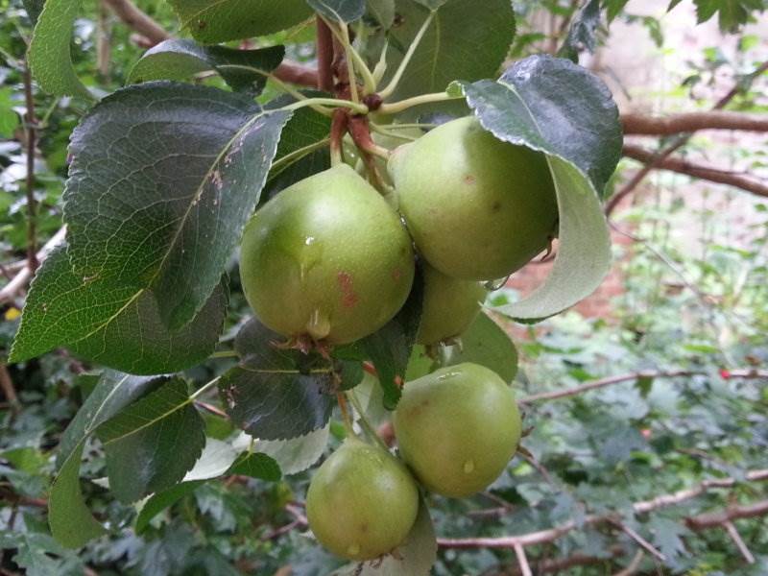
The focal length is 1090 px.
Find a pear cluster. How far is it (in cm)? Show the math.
Pixel: (371, 278)
Opposite edges: (378, 555), (428, 132)
Size in pixels = √((428 - 378)² + (555 - 132)²) = 426 px
Real size ≈ 9.9 cm
Depth = focal length × real size / size in pixels = 1090 × 9.9 / 426 = 25.3 cm
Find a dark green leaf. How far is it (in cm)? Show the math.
Pixel: (572, 156)
Opposite edges: (543, 58), (578, 300)
Size in pixels = √((578 - 543)² + (300 - 58)²) = 245 px
Real size ≈ 5.4 cm
Depth = focal length × real size / size in pixels = 1090 × 5.4 / 245 = 24.0 cm
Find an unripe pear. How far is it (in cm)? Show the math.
Pixel: (326, 258)
Opposite edges: (248, 300), (399, 220)
Size in pixels = √((399 - 248)² + (300 - 220)²) = 171 px
Real size ≈ 3.9 cm
Depth = focal length × real size / size in pixels = 1090 × 3.9 / 171 = 24.9 cm
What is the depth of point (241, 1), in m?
0.301
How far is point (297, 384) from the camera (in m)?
0.338
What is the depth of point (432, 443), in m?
0.314
